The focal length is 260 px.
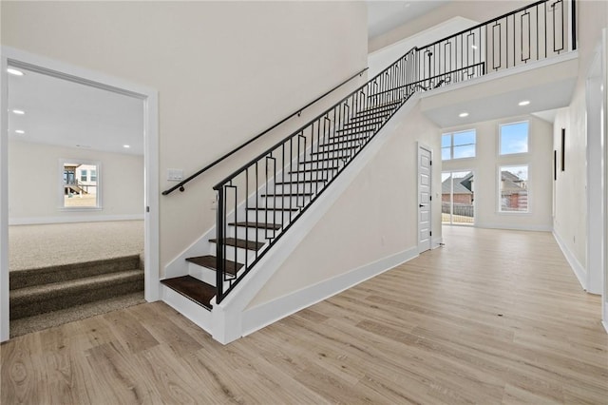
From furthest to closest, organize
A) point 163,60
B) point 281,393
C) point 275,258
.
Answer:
point 163,60, point 275,258, point 281,393

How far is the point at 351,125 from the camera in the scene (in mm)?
5188

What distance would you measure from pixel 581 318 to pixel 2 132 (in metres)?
4.83

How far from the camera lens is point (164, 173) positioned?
2.77 metres

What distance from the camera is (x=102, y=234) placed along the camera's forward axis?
5176 millimetres

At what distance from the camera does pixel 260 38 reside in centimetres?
371

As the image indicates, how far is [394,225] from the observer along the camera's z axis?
4109 mm

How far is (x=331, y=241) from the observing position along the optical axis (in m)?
2.90

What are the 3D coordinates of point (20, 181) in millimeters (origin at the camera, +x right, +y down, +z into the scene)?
(-7761, -585, 7238)

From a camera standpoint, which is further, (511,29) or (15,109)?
(511,29)

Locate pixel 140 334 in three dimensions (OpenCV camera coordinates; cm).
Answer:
(-128, 103, 207)

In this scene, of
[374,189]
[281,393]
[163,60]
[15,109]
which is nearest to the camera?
[281,393]

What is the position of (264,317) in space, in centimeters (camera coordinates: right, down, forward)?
(-33, 97, 223)

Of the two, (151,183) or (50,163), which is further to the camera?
(50,163)

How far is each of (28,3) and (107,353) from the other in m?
2.68

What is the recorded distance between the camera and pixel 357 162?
10.8 feet

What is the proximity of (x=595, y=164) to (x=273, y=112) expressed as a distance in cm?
383

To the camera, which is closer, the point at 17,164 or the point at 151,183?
the point at 151,183

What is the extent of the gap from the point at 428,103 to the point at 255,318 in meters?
4.70

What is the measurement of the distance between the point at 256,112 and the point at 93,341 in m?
2.99

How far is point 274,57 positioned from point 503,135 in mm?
8994

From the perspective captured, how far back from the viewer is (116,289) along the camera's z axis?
2.79 meters

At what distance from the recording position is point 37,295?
235 centimetres
